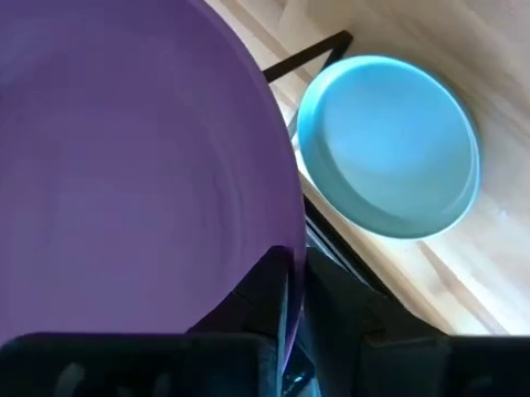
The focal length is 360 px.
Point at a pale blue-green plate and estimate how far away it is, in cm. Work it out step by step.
Location: (389, 143)
Edges: (325, 68), (451, 225)
Size in pixels = sqrt((451 - 325)^2 + (225 - 68)^2) = 201 px
Physical size ≈ 18.2 cm
Distance = focal length * physical size / size in pixels = 360 * 18.2 / 201 = 32.6 cm
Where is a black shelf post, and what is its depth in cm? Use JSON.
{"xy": [308, 55], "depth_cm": 27.9}
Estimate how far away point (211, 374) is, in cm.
3.7
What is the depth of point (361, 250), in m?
0.449
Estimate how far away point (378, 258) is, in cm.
43.4
